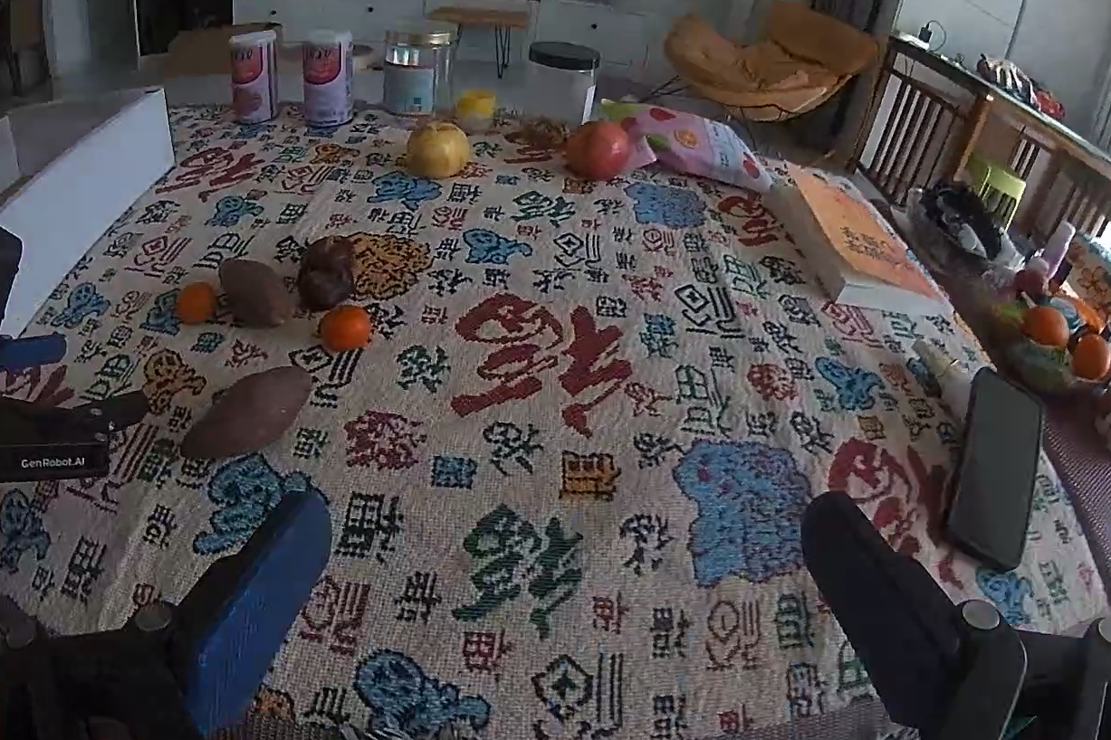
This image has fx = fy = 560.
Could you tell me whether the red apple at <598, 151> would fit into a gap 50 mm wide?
no
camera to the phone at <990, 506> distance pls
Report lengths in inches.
roughly 11.5 in
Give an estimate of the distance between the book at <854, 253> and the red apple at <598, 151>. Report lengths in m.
roughly 0.278 m
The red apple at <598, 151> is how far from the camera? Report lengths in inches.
roughly 21.8 in
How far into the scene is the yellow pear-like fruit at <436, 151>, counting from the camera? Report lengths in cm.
roughly 51.5 cm
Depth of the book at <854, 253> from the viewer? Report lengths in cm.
roughly 48.6 cm
